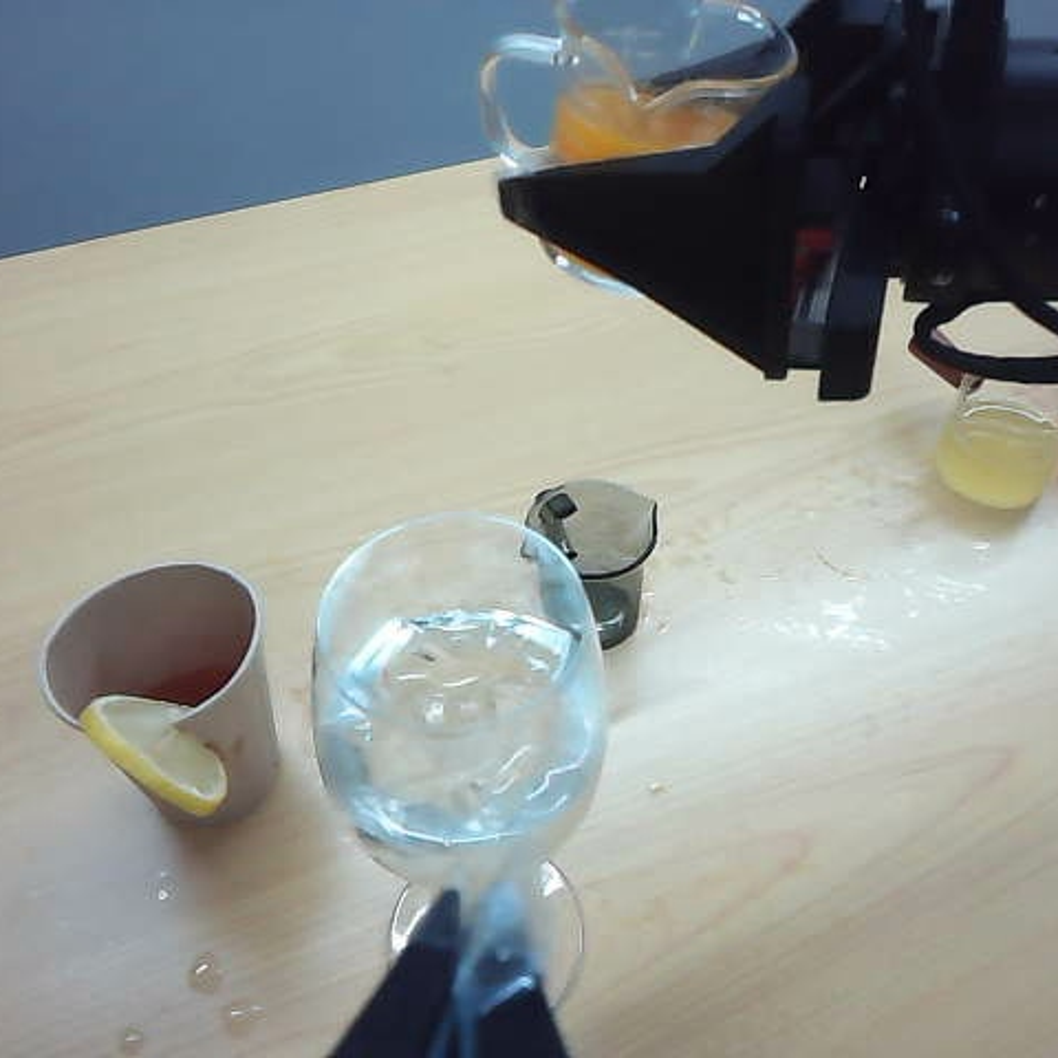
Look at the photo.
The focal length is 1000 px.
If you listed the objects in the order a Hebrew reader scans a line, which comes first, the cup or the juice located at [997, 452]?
The juice.

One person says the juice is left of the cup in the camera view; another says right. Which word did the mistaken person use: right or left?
Left.

